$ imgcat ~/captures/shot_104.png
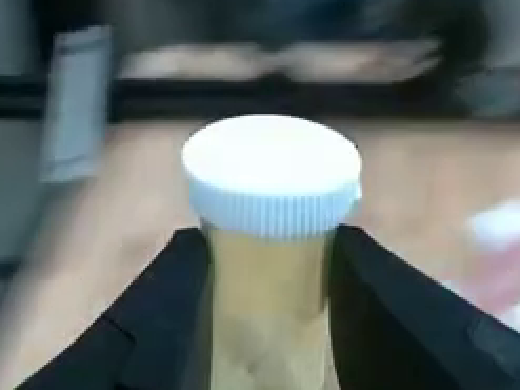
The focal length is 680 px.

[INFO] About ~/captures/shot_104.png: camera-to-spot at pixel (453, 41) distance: 67 centimetres.
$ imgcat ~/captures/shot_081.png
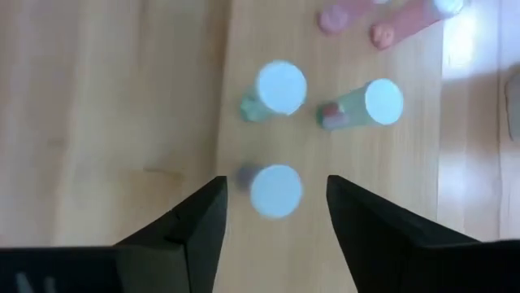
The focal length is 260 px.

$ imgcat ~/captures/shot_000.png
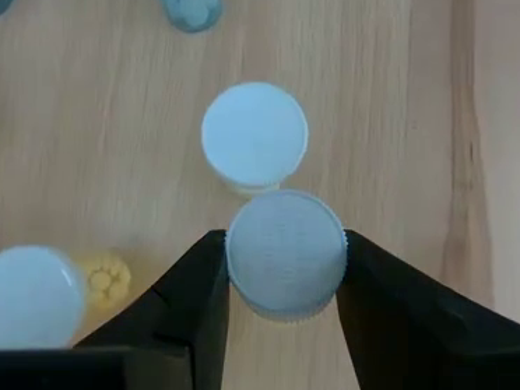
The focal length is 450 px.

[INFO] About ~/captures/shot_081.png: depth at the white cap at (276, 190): 13 centimetres.
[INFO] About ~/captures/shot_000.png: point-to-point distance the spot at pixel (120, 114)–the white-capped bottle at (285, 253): 10 centimetres.
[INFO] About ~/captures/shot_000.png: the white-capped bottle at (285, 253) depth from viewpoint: 10 centimetres.
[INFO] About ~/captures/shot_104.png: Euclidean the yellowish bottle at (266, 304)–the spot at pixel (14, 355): 41 centimetres.
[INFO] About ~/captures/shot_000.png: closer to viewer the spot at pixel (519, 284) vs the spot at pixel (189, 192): The spot at pixel (189, 192).
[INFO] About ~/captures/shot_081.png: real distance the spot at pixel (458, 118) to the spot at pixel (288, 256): 26 centimetres.
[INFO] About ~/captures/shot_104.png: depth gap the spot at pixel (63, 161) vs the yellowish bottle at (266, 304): 53 centimetres.
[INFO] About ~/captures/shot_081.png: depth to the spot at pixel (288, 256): 19 centimetres.
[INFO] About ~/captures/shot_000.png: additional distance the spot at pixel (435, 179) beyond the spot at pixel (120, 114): 5 centimetres.
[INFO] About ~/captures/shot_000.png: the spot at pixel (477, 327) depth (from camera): 7 centimetres.
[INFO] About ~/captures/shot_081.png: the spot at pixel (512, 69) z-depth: 32 centimetres.
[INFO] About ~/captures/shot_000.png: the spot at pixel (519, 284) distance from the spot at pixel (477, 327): 17 centimetres.
